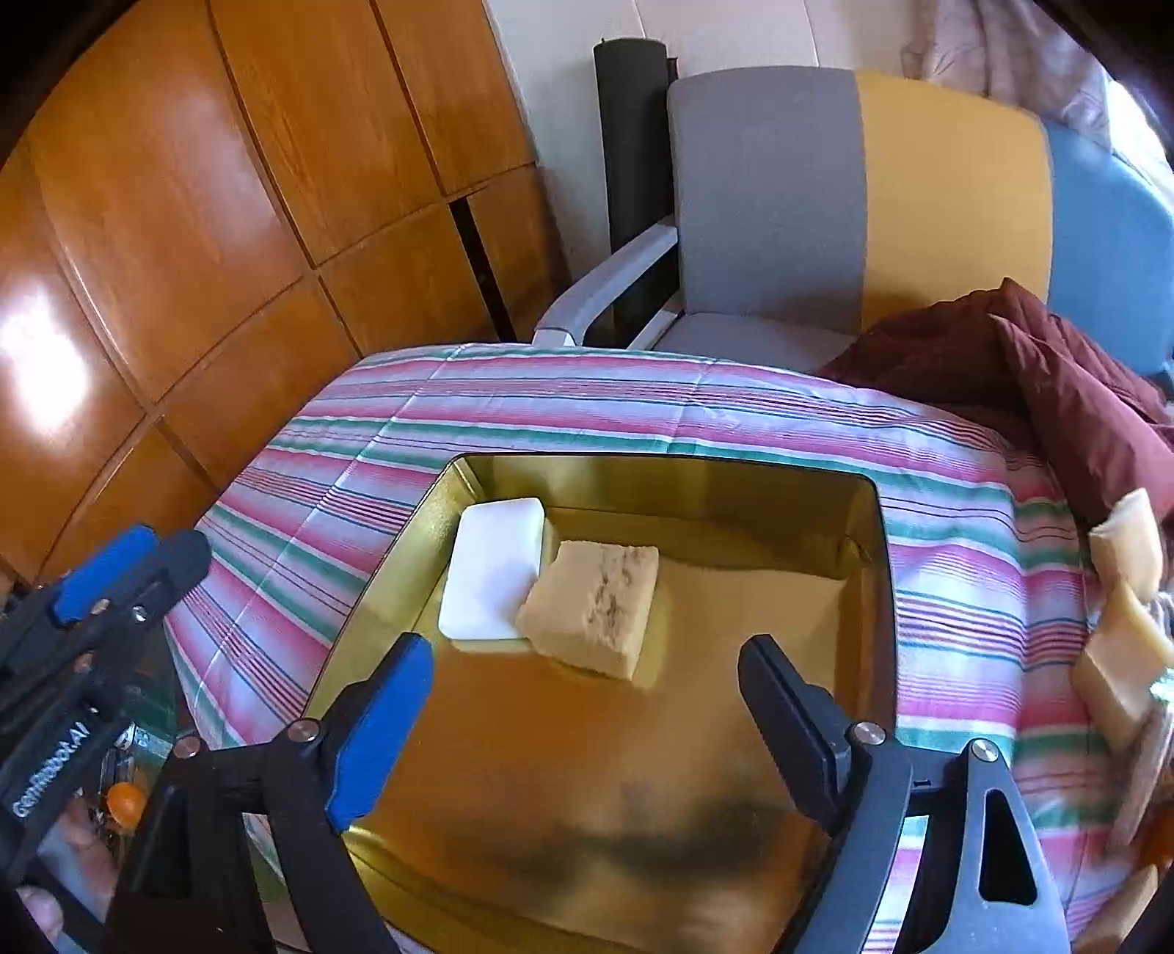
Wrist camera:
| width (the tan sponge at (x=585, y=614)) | 6.3 centimeters |
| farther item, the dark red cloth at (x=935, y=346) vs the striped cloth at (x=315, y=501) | the striped cloth |
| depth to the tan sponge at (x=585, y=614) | 22.4 centimeters |
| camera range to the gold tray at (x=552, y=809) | 19.3 centimeters |
